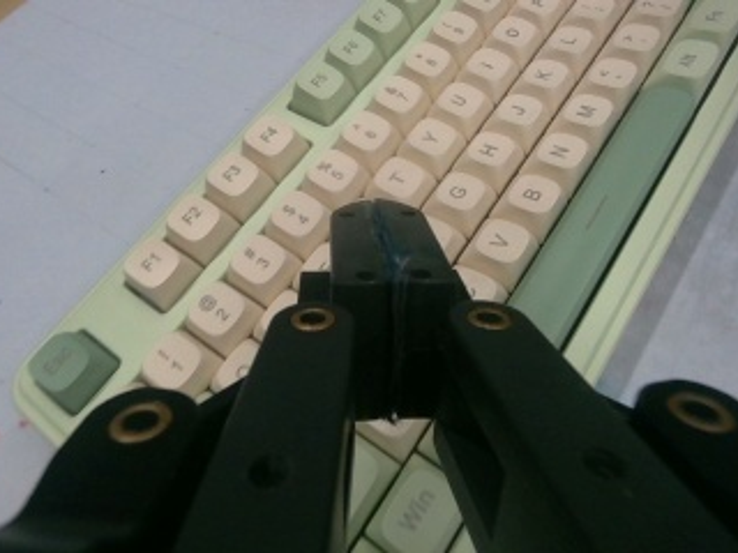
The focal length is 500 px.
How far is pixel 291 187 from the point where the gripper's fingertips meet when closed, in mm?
67

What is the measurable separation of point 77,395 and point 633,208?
0.167m

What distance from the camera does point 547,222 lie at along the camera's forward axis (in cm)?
14.8

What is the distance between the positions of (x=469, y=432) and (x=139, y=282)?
11.0 centimetres

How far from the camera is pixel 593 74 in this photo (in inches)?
6.67

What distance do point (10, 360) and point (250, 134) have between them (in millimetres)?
127

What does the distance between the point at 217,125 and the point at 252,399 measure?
0.644 ft

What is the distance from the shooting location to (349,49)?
18.1cm

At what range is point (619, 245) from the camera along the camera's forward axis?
0.497 ft

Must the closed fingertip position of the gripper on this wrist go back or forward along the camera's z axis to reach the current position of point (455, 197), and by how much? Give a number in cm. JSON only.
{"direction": "forward", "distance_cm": 4.5}

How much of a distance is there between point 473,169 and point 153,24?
0.224m

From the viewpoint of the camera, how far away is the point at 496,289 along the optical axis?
138mm

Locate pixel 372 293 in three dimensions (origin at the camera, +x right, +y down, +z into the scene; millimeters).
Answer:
(1, 3, 85)

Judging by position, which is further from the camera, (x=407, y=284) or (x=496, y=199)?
(x=496, y=199)

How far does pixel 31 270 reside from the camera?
204 mm

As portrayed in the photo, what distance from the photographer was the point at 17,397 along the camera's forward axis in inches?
5.65

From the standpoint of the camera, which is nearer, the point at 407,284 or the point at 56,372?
the point at 407,284

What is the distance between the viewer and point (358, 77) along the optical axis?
0.180 metres

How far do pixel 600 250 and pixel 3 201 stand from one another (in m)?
0.253

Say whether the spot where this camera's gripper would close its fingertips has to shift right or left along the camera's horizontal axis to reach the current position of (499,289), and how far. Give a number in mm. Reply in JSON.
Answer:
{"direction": "right", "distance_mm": 36}

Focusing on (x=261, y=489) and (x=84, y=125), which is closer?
(x=261, y=489)

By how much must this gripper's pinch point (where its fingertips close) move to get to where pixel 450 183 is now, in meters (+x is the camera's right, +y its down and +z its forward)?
(0.025, -0.024, 0.048)

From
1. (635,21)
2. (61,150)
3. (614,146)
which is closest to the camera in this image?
(614,146)

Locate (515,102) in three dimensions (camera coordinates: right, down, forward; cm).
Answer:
(4.8, -5.8, 16.8)

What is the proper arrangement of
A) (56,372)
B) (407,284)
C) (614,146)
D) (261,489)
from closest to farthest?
(261,489) < (407,284) < (56,372) < (614,146)

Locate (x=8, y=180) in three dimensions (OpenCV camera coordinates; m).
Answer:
(-0.175, -0.046, 0.233)

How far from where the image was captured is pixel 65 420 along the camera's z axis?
13.8cm
